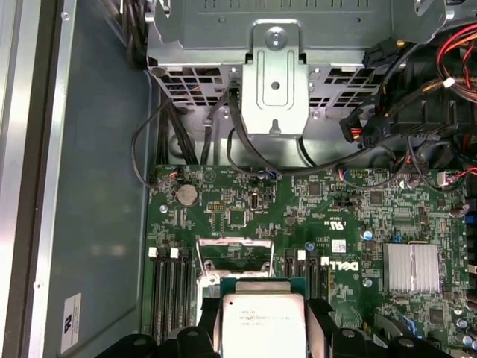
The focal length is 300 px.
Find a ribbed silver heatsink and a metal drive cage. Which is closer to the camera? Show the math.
Ribbed silver heatsink: at (412, 267), depth: about 26.3 cm
Metal drive cage: at (276, 82), depth: about 21.5 cm
Depths: 21.5 < 26.3
Closer: metal drive cage
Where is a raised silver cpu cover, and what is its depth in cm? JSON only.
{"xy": [235, 242], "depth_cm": 28.2}
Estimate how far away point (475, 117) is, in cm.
20.8
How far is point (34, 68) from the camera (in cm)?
15.0
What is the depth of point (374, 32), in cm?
21.3
